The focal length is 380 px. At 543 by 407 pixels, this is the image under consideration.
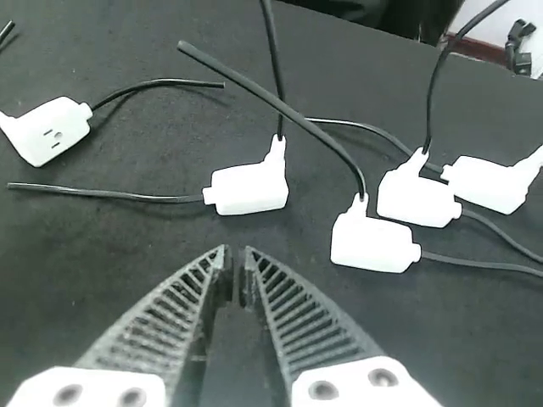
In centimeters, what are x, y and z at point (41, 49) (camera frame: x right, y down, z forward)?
(-19.5, -12.8, 33.5)

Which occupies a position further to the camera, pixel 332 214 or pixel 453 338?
pixel 332 214

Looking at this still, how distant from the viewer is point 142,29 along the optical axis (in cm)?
35.7

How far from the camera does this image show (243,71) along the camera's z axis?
1.096ft

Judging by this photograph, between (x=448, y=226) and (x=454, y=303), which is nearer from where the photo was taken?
(x=454, y=303)

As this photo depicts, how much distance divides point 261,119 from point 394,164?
10.8cm

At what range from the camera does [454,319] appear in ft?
0.757

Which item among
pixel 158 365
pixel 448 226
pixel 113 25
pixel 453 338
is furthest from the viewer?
pixel 113 25

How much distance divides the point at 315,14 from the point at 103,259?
30.0 cm

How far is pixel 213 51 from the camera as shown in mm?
345

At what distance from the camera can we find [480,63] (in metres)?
0.357

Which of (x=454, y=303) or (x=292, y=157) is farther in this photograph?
(x=292, y=157)

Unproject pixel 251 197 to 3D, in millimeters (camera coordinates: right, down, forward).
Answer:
(-10, 0, 253)

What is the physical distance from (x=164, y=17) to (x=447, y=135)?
0.907 feet

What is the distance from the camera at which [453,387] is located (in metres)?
0.211

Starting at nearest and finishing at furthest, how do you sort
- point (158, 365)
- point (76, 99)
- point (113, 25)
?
point (158, 365) → point (76, 99) → point (113, 25)

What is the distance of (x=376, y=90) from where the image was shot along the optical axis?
331 millimetres

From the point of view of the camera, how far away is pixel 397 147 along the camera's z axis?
29.9 cm

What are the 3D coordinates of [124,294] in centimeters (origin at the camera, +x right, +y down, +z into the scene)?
(-8.4, 5.7, 22.8)

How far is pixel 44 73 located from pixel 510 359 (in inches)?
15.36

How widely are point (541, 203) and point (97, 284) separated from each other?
30.6cm

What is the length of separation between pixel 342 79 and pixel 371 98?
0.103ft

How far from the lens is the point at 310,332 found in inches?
3.54
